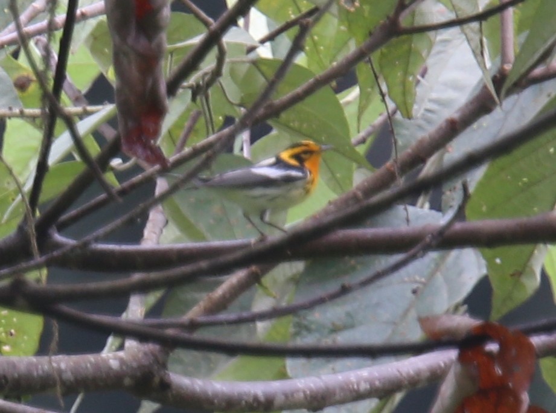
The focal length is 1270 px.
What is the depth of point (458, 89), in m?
0.857
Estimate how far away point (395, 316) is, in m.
0.765
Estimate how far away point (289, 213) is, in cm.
103.9
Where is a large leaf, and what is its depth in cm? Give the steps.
Location: (304, 116)
Opposite edges: (238, 63), (367, 164)
Span in the image = √((367 - 238)² + (164 - 63)²) = 164 px
Actual span ≈ 10.5 cm
Distance from the camera = focal length × actual span / span in the image = 1270 × 10.5 / 164 = 81.3 cm
